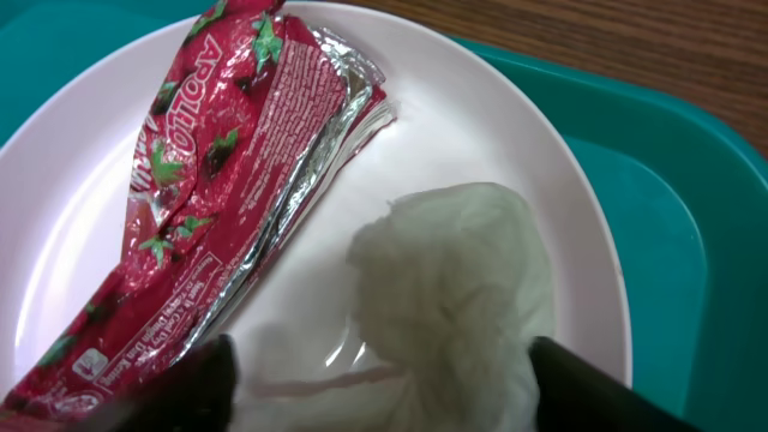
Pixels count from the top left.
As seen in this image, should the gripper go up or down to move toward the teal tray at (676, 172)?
Up.
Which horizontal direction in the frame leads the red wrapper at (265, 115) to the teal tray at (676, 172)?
Right.
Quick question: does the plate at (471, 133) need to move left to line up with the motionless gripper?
Yes.
